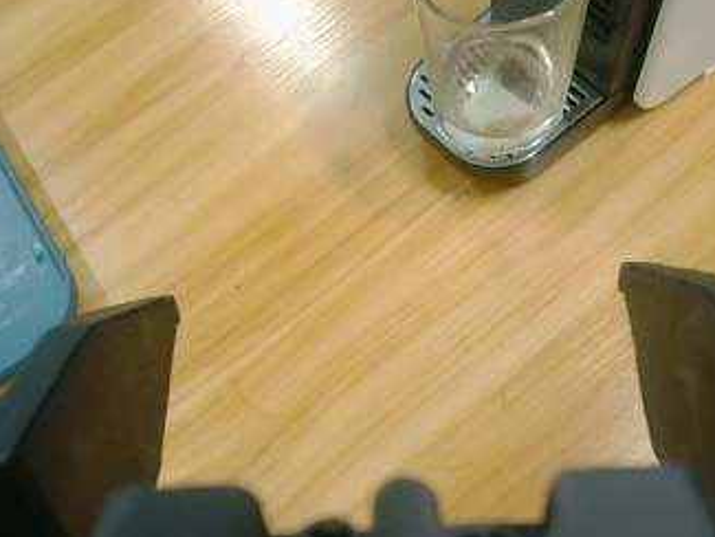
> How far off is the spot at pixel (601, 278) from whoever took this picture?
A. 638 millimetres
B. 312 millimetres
B
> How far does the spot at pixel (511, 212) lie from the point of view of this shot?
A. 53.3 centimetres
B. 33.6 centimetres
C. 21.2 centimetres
B
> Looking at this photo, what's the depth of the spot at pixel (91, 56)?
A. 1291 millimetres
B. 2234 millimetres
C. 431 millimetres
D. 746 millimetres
C
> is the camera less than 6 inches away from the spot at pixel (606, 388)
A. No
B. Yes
A
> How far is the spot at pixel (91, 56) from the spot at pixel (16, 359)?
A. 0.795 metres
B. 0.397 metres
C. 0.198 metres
C
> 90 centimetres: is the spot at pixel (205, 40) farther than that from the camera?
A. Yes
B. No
B
